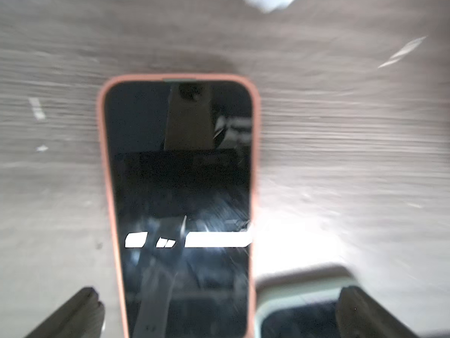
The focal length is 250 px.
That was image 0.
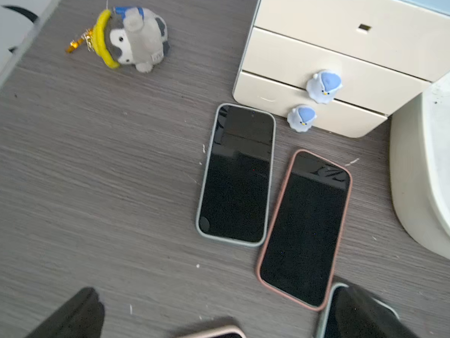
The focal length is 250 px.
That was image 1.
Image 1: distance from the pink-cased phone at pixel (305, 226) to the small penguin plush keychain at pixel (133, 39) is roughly 27 cm
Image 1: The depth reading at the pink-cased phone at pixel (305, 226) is 28 cm.
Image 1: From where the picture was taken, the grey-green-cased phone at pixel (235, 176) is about 28 cm away.
